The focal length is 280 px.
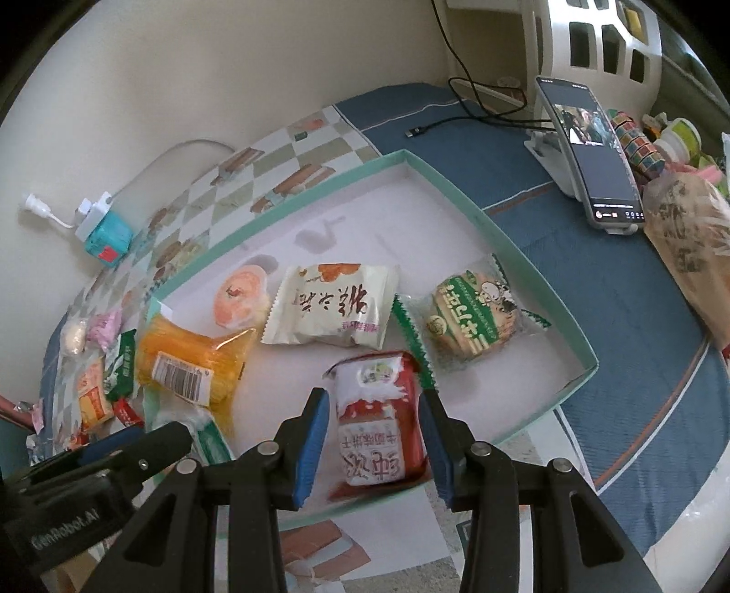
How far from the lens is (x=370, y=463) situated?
0.123 metres

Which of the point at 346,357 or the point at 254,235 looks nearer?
the point at 346,357

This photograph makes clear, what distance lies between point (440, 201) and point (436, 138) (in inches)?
5.18

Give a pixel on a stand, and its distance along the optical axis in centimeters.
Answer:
(553, 166), 21.0 centimeters

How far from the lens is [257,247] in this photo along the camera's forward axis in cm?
24.6

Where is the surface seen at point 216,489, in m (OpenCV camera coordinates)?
(-0.046, 0.050, 0.064)

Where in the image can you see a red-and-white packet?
(379, 424)

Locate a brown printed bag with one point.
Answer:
(689,247)

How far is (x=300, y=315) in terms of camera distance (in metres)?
0.179

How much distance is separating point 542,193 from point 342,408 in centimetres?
24.4

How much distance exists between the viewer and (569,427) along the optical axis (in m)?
0.125

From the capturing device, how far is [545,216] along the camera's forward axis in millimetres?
191

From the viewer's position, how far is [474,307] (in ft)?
0.486

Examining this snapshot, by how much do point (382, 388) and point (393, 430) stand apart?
0.071 ft

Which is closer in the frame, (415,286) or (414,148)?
(415,286)

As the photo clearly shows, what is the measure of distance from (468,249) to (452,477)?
163 millimetres

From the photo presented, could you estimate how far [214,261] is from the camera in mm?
238

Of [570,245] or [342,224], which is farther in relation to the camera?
[342,224]

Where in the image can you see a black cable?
(415, 132)

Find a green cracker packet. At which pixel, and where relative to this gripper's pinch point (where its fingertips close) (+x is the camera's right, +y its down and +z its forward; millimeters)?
(475, 315), offset (56, -40, 17)

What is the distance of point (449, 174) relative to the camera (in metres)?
0.237

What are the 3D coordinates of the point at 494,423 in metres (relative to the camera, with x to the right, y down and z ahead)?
(0.069, 0.057, 0.138)
